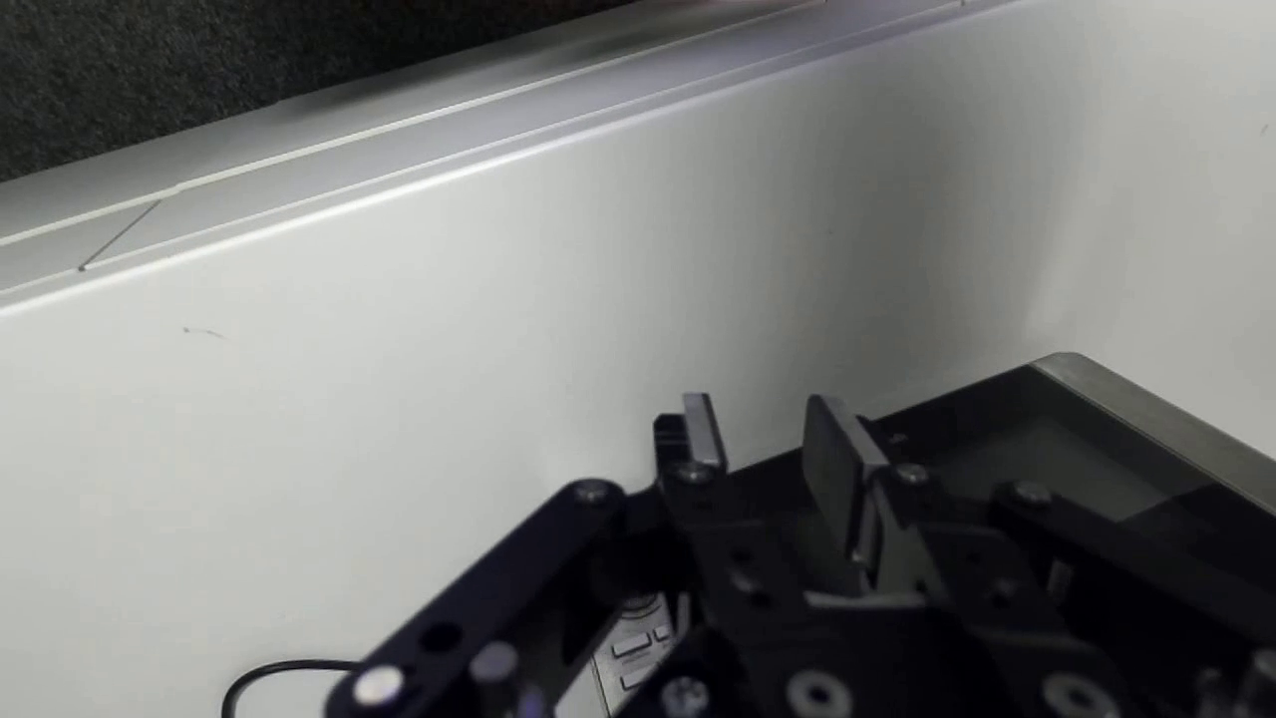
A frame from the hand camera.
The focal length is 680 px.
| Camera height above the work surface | 0.391 m |
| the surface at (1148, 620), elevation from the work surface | 0.345 m |
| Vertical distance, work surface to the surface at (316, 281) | 0.000 m |
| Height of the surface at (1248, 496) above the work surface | 0.178 m |
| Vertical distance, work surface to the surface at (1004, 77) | 0.000 m |
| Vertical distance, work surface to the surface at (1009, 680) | 0.356 m |
